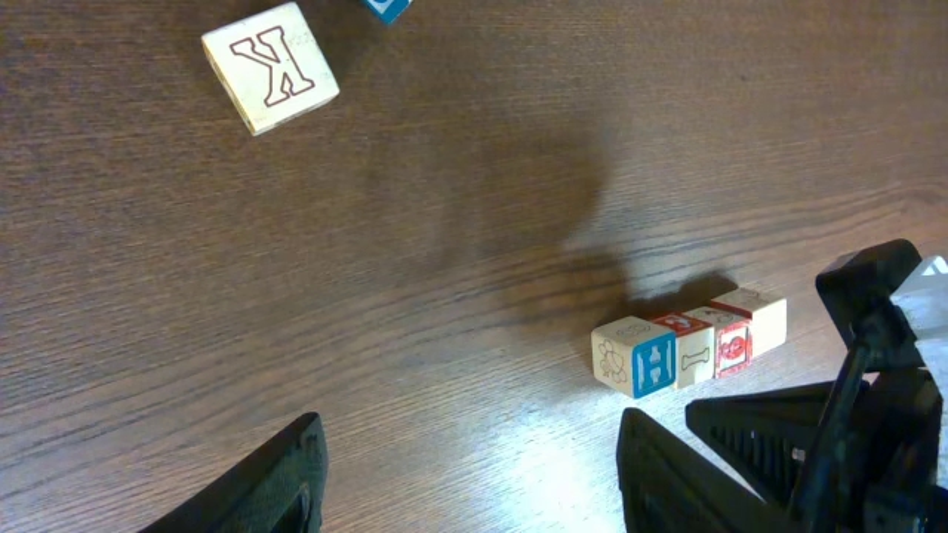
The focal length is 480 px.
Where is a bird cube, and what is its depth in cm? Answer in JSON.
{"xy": [633, 342], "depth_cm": 24.3}
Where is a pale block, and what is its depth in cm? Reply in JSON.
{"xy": [759, 305], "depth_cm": 28.1}
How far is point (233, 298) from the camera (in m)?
0.185
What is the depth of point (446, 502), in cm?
24.1
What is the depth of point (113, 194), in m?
0.164
